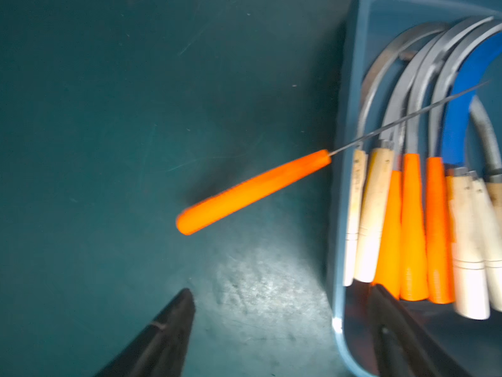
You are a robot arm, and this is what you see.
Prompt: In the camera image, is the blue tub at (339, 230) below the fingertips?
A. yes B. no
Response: B

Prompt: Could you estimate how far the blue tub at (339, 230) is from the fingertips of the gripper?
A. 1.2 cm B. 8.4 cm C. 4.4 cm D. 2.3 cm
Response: B

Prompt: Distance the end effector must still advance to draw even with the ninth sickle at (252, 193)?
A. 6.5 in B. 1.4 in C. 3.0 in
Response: C

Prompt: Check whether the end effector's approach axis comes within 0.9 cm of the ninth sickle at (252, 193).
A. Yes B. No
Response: B

